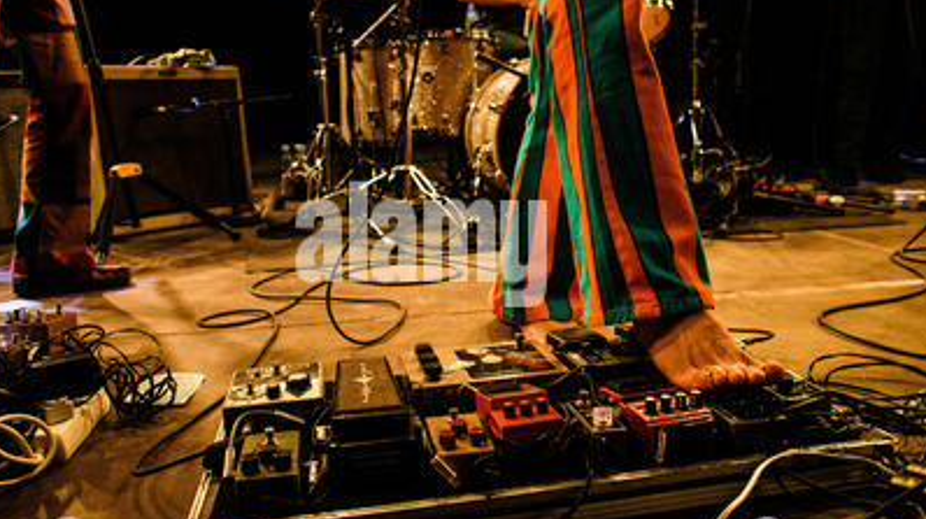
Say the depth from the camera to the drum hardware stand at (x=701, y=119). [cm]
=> 211.2 cm
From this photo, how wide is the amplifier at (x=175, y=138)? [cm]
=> 71.3 cm
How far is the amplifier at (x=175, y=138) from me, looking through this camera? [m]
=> 2.417 m
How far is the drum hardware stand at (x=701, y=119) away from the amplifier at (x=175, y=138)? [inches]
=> 69.6 in
